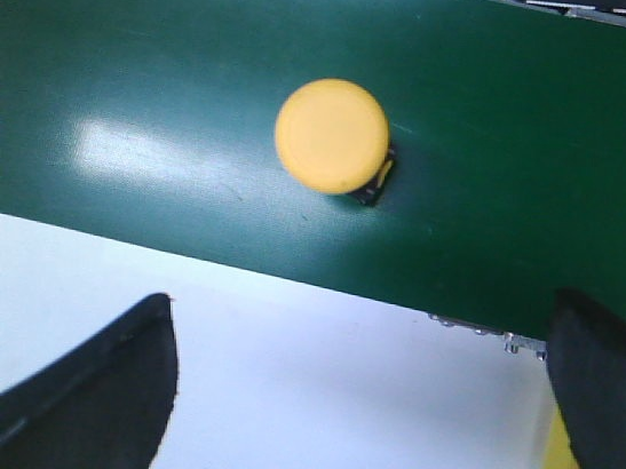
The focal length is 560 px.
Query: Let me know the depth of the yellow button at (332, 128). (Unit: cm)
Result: Depth: 18.0 cm.
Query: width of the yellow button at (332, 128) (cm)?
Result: The yellow button at (332, 128): about 3.7 cm.
